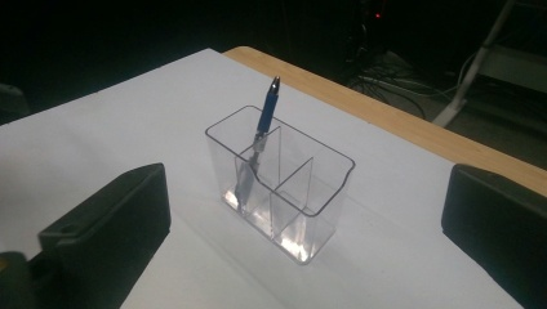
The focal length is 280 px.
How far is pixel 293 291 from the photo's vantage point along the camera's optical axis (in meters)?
0.255

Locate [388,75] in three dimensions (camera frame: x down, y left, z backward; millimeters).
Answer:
(-554, -806, -1955)

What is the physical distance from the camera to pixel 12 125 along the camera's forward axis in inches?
16.67

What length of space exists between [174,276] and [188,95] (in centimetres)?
31.9

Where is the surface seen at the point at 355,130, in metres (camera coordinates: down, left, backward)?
(-0.036, -0.124, -0.424)

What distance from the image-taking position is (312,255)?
0.877ft

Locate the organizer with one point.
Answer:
[280,193]

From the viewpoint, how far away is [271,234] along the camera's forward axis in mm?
281

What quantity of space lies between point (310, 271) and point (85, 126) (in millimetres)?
390

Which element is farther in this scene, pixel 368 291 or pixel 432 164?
pixel 432 164

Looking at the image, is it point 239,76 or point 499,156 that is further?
point 239,76

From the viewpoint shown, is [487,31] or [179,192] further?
[487,31]

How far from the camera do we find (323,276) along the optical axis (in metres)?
0.266

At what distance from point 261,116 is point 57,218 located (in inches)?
10.08

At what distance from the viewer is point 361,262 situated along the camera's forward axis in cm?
27.6

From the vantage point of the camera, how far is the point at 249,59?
636 millimetres

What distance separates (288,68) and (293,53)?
1266 mm

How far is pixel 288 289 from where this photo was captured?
0.257 m
